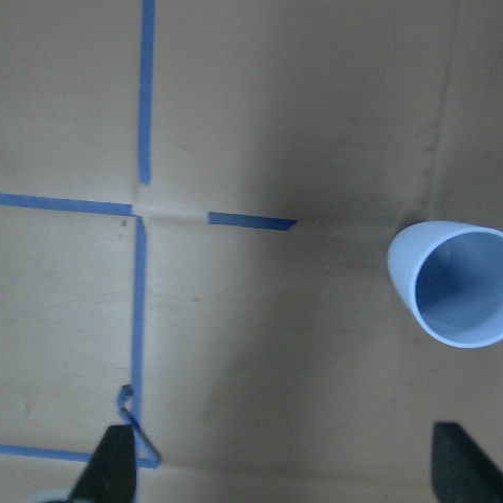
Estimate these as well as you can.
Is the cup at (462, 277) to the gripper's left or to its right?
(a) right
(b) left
a
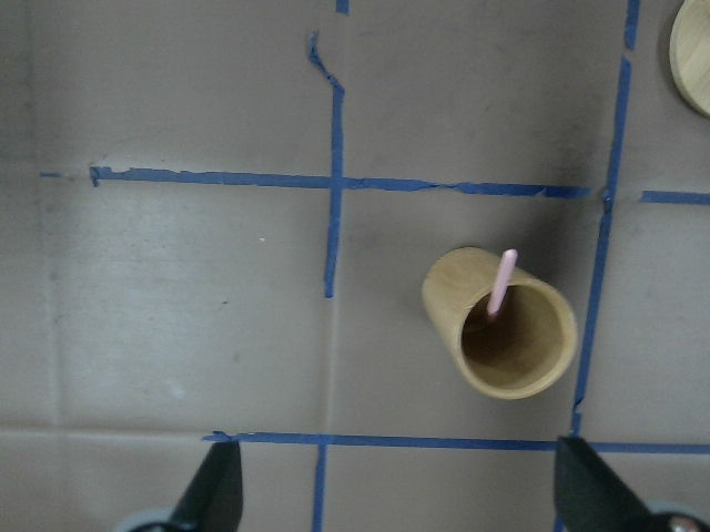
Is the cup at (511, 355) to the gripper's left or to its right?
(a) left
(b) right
b
